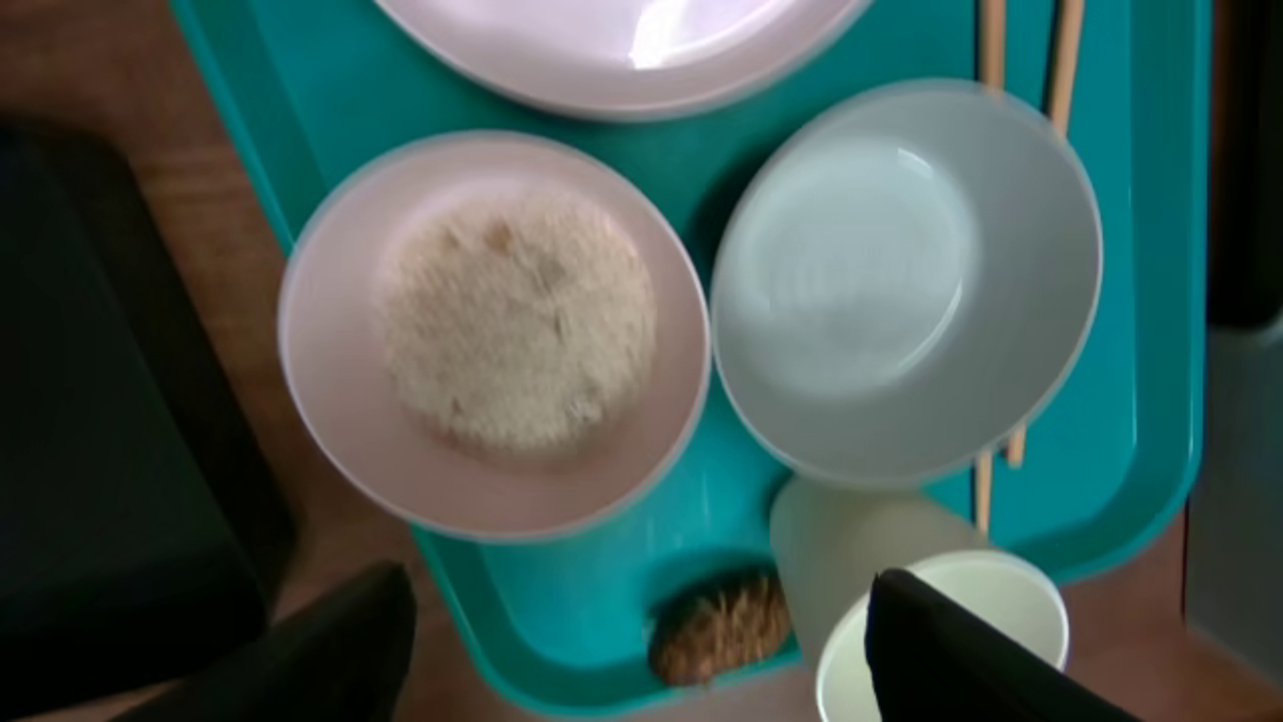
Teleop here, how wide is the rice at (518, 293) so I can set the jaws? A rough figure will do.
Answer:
Approximately 9 cm
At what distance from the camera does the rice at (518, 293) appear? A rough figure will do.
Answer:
Approximately 21 cm
